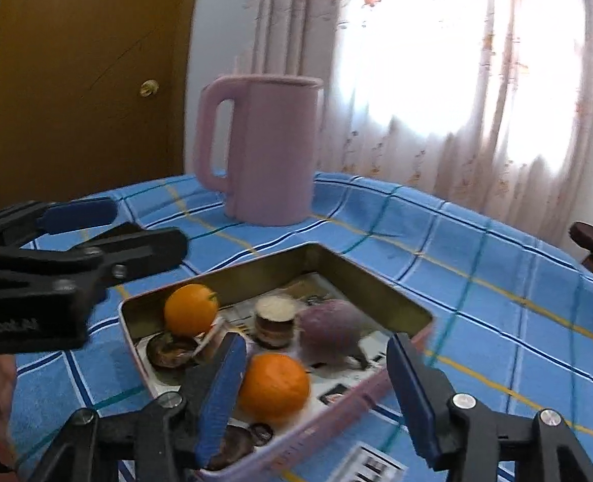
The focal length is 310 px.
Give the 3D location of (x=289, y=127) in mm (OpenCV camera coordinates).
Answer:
(-10, -152, 400)

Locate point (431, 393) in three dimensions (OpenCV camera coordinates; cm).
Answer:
(3.8, 4.3, 7.5)

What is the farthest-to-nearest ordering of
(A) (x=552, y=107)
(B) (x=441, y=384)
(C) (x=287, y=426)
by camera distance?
(A) (x=552, y=107), (C) (x=287, y=426), (B) (x=441, y=384)

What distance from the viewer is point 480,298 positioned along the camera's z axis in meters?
0.313

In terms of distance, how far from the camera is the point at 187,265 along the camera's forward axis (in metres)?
0.328

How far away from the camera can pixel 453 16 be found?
0.924m

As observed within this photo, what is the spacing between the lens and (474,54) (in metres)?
1.020

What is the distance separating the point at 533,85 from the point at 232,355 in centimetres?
193.8

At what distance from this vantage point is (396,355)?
9.9 centimetres

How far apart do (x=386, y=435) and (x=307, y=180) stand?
0.359 m

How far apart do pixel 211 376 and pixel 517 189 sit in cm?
190.6

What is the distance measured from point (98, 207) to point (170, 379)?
126 mm

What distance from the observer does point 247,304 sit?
0.281 metres

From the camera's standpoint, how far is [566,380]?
0.633 feet

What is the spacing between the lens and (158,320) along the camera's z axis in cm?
22.5

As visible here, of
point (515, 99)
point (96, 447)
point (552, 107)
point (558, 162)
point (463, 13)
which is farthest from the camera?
point (558, 162)

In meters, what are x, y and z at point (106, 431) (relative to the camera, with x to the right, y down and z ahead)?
(-0.053, 0.051, 0.062)

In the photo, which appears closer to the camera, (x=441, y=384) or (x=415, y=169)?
(x=441, y=384)

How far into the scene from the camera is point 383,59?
0.962 metres

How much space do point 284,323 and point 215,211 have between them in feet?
0.972

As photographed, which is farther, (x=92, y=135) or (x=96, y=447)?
(x=92, y=135)

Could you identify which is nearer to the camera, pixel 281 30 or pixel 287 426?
pixel 287 426

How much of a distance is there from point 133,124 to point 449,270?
1.035 metres
